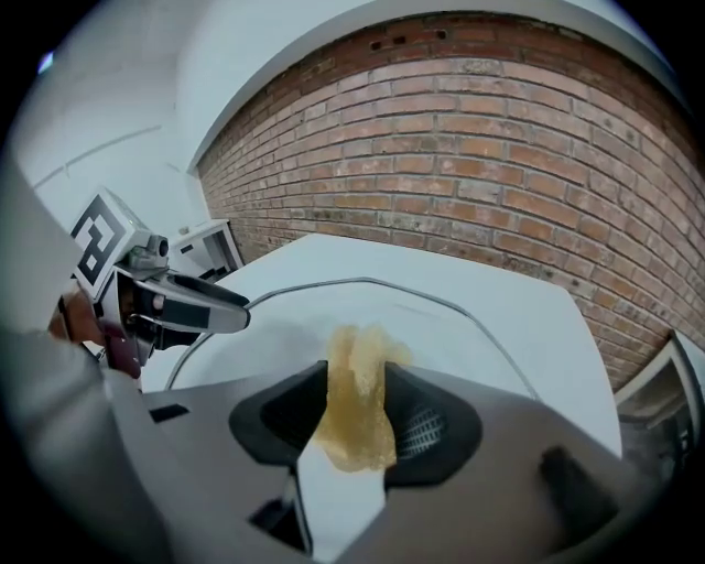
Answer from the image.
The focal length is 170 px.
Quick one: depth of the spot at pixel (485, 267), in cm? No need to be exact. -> 35 cm
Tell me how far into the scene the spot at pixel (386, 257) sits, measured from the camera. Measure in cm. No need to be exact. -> 41 cm
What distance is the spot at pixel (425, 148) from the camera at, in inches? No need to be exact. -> 15 in
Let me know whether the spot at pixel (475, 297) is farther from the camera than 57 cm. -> no
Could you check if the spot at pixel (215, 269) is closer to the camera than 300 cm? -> yes
